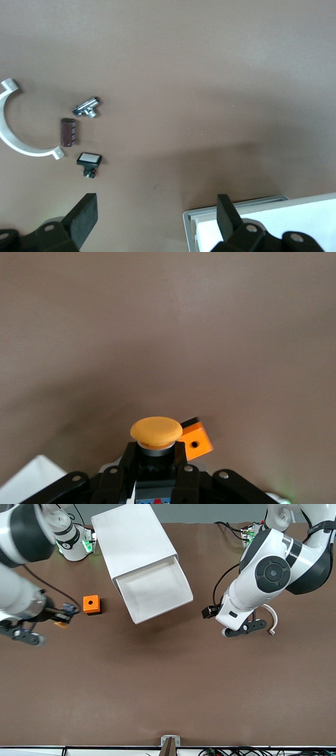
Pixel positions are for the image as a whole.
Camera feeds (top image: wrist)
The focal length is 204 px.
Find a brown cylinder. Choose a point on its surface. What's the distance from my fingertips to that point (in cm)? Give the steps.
Where the fingertips would meet: at (156, 205), depth: about 16.4 cm
Brown cylinder: at (69, 131), depth: about 44.7 cm
Forward = object depth - fingertip depth = 44.7 - 16.4 = 28.3 cm
Right of the fingertips: about -21.0 cm
Down from the fingertips: about -5.5 cm
Straight-line distance = sqrt(forward^2 + right^2 + down^2) = sqrt(28.3^2 + (-21.0)^2 + (-5.5)^2) = 35.7 cm
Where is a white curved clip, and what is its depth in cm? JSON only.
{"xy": [15, 143], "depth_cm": 46.4}
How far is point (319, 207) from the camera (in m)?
0.366
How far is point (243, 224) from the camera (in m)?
0.111
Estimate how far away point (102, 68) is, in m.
0.424
